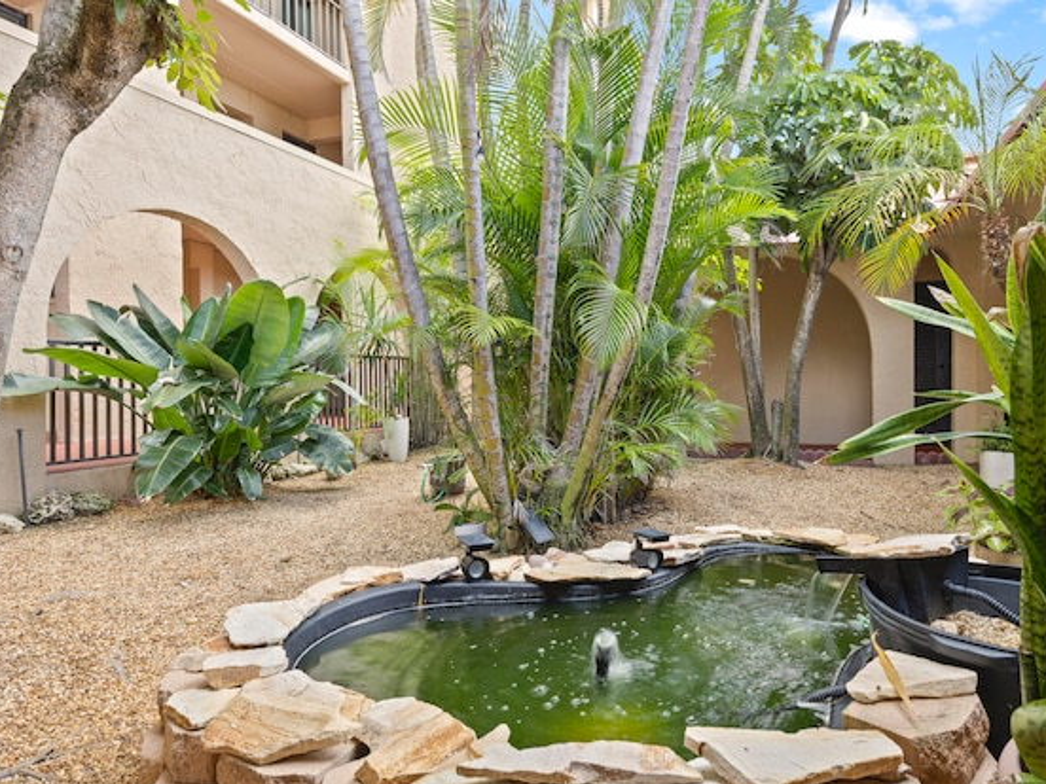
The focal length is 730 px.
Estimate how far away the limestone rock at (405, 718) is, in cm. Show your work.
Endpoints: (362, 743), (433, 705)
True span ≈ 21.4 cm
Span in the image = √((433 − 362)² + (743 − 705)²) = 81 px
Depth = focal length × true span ÷ span in the image = 730 × 21.4 ÷ 81 = 192.9 cm
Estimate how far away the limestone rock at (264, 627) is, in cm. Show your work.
Endpoints: (223, 622), (306, 614)
True span ≈ 30.5 cm
Span in the image = √((306 − 223)² + (622 − 614)²) = 83 px
Depth = focal length × true span ÷ span in the image = 730 × 30.5 ÷ 83 = 268.3 cm
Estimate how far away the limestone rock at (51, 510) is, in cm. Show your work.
Endpoints: (28, 512), (74, 503)
True span ≈ 36.7 cm
Span in the image = √((74 − 28)² + (512 − 503)²) = 47 px
Depth = focal length × true span ÷ span in the image = 730 × 36.7 ÷ 47 = 570.0 cm
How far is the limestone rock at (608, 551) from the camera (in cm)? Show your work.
Endpoints: (583, 551), (631, 553)
True span ≈ 27.0 cm
Span in the image = √((631 − 583)² + (553 − 551)²) = 48 px
Depth = focal length × true span ÷ span in the image = 730 × 27.0 ÷ 48 = 410.6 cm
